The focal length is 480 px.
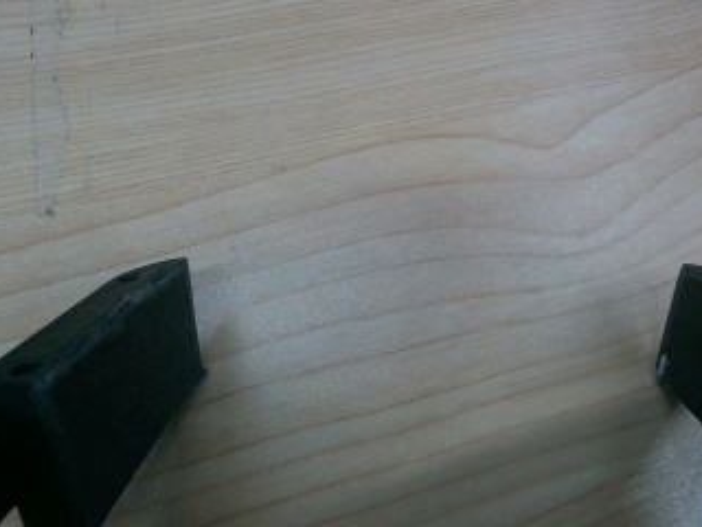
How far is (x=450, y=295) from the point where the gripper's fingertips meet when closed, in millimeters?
12

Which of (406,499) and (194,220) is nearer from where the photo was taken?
(406,499)

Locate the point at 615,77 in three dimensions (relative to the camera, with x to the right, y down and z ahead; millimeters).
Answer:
(72, -51, 125)

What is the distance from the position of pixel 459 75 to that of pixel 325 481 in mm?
105

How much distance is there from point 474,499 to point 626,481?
0.094 ft

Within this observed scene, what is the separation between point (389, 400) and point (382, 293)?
0.023m

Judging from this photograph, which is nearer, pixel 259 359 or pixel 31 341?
pixel 31 341

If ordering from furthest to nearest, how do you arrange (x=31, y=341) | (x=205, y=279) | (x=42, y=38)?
(x=42, y=38)
(x=205, y=279)
(x=31, y=341)

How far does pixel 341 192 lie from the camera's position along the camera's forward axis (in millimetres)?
114

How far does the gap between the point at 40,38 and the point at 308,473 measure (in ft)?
0.460

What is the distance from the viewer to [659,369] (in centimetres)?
9.1

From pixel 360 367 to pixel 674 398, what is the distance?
0.206 feet

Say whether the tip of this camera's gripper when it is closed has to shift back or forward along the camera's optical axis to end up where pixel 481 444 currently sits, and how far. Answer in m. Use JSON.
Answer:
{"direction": "back", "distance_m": 0.024}

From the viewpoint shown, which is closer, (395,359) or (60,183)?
(395,359)

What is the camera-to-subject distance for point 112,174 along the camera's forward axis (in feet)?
0.393

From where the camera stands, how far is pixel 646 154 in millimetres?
114

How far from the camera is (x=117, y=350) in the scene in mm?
68

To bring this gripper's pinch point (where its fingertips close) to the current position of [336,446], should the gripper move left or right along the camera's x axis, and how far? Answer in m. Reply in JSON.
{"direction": "left", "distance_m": 0.020}

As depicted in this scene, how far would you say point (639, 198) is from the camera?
0.109 meters

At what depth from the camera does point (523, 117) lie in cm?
12.1

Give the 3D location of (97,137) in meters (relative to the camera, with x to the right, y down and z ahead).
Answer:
(-0.064, -0.032, 0.125)

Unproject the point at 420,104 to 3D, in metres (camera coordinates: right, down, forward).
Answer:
(0.018, -0.042, 0.124)

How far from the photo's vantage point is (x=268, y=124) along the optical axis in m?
0.124

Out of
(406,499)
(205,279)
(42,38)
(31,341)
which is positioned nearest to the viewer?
(31,341)

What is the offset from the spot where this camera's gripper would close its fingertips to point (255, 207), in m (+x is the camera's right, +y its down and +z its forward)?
(-0.040, -0.021, 0.001)

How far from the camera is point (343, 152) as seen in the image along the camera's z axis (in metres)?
0.119

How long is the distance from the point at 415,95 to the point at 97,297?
0.090 m
